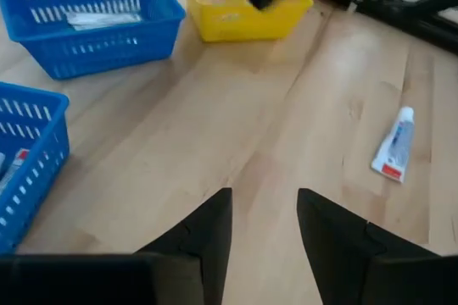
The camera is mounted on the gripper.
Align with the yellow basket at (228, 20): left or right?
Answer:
Left
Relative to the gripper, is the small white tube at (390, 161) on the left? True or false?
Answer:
False
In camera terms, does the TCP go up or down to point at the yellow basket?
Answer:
Up
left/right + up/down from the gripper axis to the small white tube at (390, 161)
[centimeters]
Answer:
Right: 15.0 centimeters / down: 5.1 centimeters
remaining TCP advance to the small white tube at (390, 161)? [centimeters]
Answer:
17.8 centimeters
